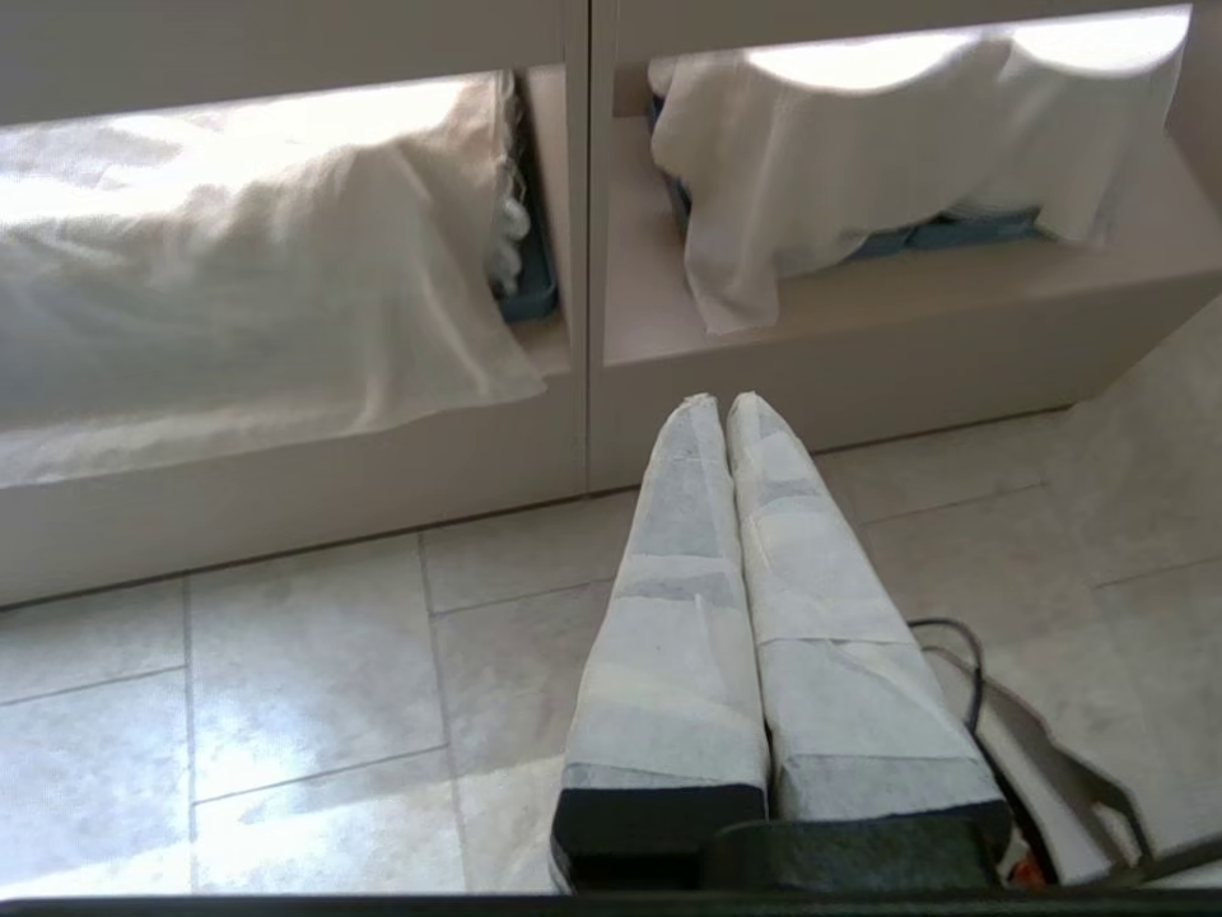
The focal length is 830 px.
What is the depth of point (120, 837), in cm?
106.0
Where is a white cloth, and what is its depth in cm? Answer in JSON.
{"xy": [830, 142], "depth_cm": 79.3}
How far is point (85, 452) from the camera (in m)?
0.813
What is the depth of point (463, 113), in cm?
74.3
